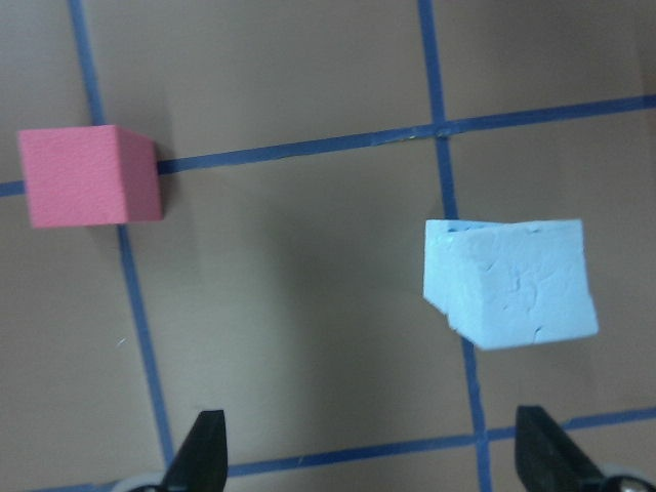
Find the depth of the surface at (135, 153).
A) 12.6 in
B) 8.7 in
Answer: A)
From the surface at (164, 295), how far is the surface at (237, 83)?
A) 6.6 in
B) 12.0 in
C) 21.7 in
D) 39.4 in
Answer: A)
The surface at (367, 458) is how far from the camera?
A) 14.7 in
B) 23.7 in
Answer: A)
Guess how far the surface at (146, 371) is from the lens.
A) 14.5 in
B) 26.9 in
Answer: A)
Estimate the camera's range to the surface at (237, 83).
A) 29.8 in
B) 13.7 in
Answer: B)
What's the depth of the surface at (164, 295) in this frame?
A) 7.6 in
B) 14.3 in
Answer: B)
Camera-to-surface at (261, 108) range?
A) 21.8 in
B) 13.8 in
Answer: B)
